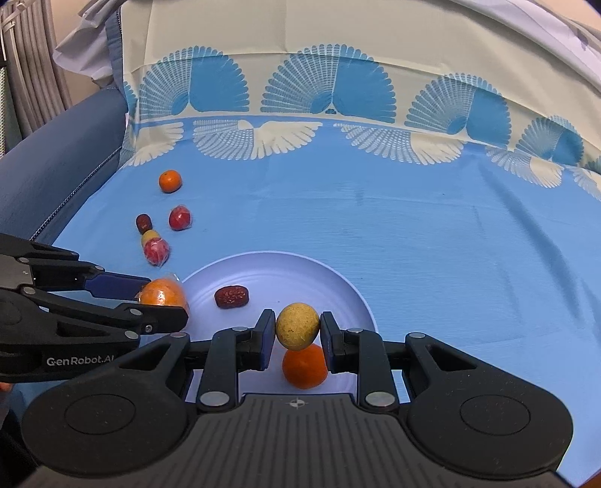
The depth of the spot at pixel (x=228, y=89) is 0.51 m.
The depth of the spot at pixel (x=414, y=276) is 0.29 m.
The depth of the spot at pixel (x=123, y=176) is 0.48 m.
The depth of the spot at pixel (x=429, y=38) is 0.40 m.
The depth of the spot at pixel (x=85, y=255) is 0.33 m.
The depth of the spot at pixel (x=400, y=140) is 0.49 m.
